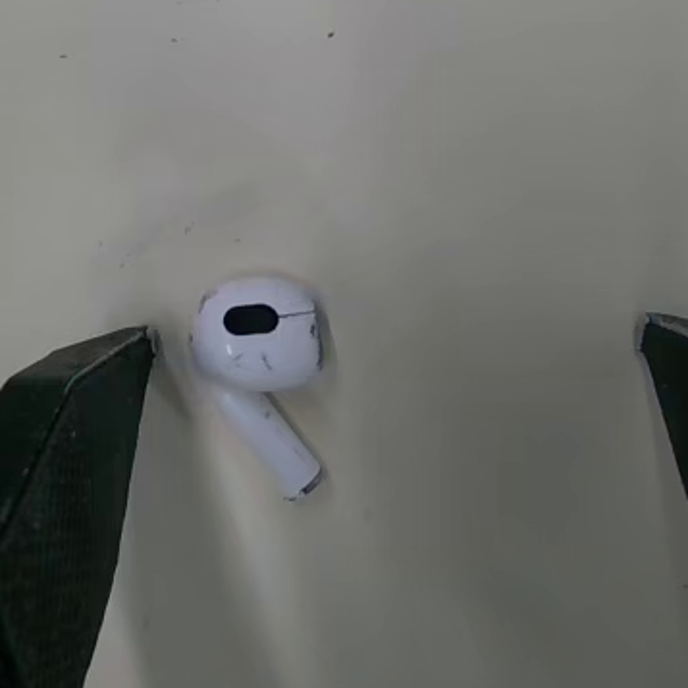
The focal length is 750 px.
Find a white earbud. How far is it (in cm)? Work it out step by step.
Position in the image: (257, 324)
Endpoints: (256, 278), (256, 453)
Apparent span = 453 - 278 = 175 px
Real span ~ 2.4 cm
Depth = focal length * real span / apparent span = 750 * 2.4 / 175 = 10.3 cm
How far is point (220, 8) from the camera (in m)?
0.097
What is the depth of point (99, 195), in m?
0.100
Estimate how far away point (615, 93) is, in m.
0.097
